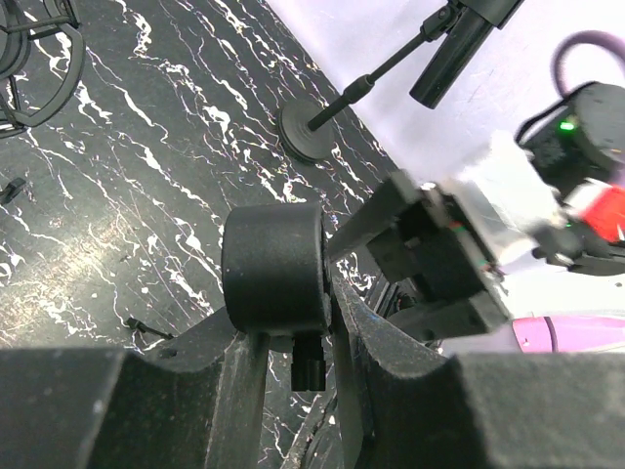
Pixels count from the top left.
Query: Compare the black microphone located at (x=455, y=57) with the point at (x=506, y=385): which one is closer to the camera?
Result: The point at (x=506, y=385).
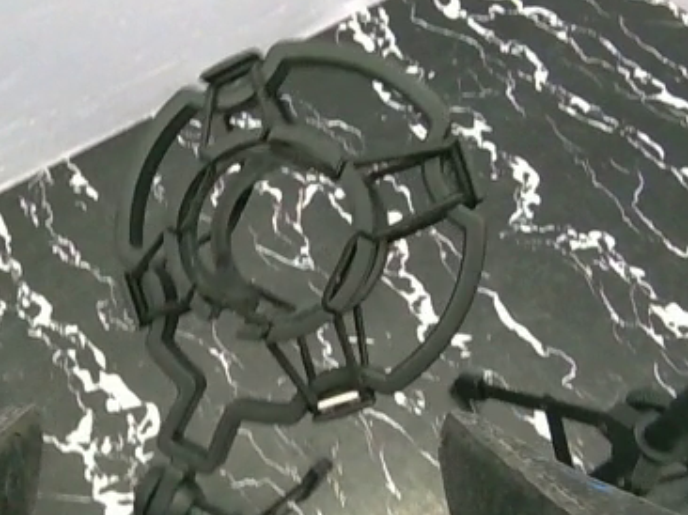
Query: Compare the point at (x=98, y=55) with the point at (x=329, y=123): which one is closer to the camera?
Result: The point at (x=98, y=55).
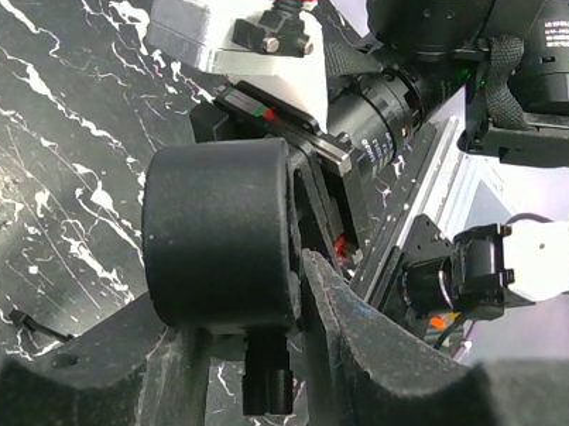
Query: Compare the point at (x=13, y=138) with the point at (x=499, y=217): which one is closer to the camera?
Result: The point at (x=13, y=138).
